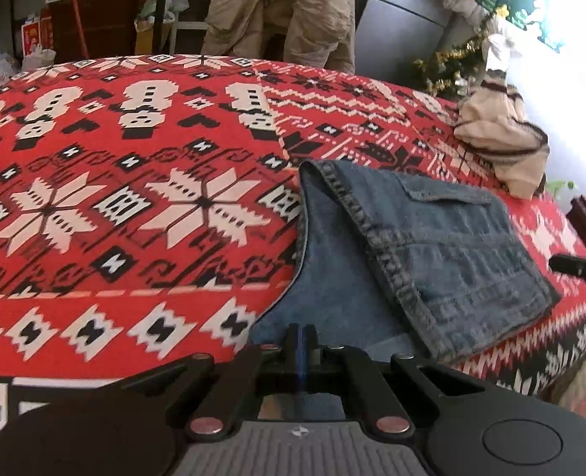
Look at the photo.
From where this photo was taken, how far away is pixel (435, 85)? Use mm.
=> 1342 millimeters
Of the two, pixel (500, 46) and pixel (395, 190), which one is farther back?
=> pixel (500, 46)
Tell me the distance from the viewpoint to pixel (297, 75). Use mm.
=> 457 millimeters
